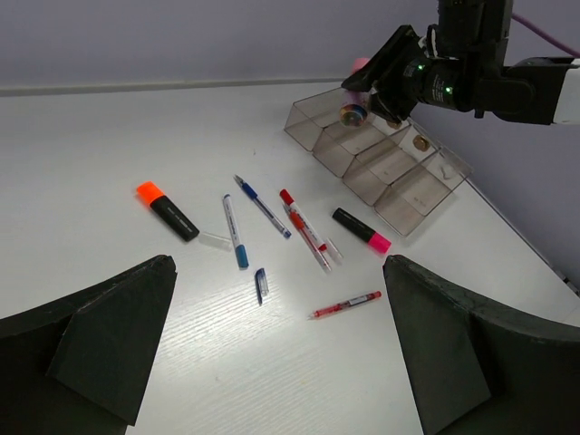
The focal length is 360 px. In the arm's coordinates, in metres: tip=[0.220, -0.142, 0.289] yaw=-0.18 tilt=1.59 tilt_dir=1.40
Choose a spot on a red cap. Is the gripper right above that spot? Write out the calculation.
Red cap: pixel (285, 195)
Spot straight below the gripper: (202, 411)
Error right in the image ≈ 0.079 m
Error up in the image ≈ 0.318 m
Image right, in the arm's axes = (cos(yaw), sin(yaw)) = (cos(-0.18), sin(-0.18)) = (0.984, -0.179)
Image up, in the arm's axes = (-sin(yaw), cos(yaw)) = (0.179, 0.984)
Move = error right × image right + error up × image up = 0.079 × (0.984, -0.179) + 0.318 × (0.179, 0.984) = (0.135, 0.299) m
Target = tip + move = (0.220, -0.142) + (0.135, 0.299) = (0.355, 0.157) m
Distance to move = √(0.135² + 0.299²) = 0.328 m
Lined up (within 0.02 m)? 0.328 ≥ 0.02, so no
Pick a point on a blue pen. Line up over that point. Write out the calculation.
Blue pen: pixel (250, 192)
Spot straight below the gripper: (202, 411)
Error right in the image ≈ 0.024 m
Error up in the image ≈ 0.307 m
Image right, in the arm's axes = (cos(yaw), sin(yaw)) = (cos(-0.18), sin(-0.18)) = (0.984, -0.179)
Image up, in the arm's axes = (-sin(yaw), cos(yaw)) = (0.179, 0.984)
Move = error right × image right + error up × image up = 0.024 × (0.984, -0.179) + 0.307 × (0.179, 0.984) = (0.079, 0.298) m
Target = tip + move = (0.220, -0.142) + (0.079, 0.298) = (0.299, 0.156) m
Distance to move = √(0.079² + 0.298²) = 0.308 m
Lined up already (within 0.02 m)? 0.308 ≥ 0.02, so no
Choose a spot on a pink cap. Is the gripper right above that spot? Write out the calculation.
Pink cap: pixel (379, 244)
Spot straight below the gripper: (202, 411)
Error right in the image ≈ 0.237 m
Error up in the image ≈ 0.256 m
Image right, in the arm's axes = (cos(yaw), sin(yaw)) = (cos(-0.18), sin(-0.18)) = (0.984, -0.179)
Image up, in the arm's axes = (-sin(yaw), cos(yaw)) = (0.179, 0.984)
Move = error right × image right + error up × image up = 0.237 × (0.984, -0.179) + 0.256 × (0.179, 0.984) = (0.279, 0.209) m
Target = tip + move = (0.220, -0.142) + (0.279, 0.209) = (0.499, 0.067) m
Distance to move = √(0.279² + 0.209²) = 0.349 m
Lined up (within 0.02 m)? 0.349 ≥ 0.02, so no
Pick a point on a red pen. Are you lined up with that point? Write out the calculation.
Red pen: pixel (372, 296)
Spot straight below the gripper: (202, 411)
Error right in the image ≈ 0.212 m
Error up in the image ≈ 0.161 m
Image right, in the arm's axes = (cos(yaw), sin(yaw)) = (cos(-0.18), sin(-0.18)) = (0.984, -0.179)
Image up, in the arm's axes = (-sin(yaw), cos(yaw)) = (0.179, 0.984)
Move = error right × image right + error up × image up = 0.212 × (0.984, -0.179) + 0.161 × (0.179, 0.984) = (0.237, 0.120) m
Target = tip + move = (0.220, -0.142) + (0.237, 0.120) = (0.457, -0.022) m
Distance to move = √(0.237² + 0.120²) = 0.266 m
Lined up (within 0.02 m)? 0.266 ≥ 0.02, so no
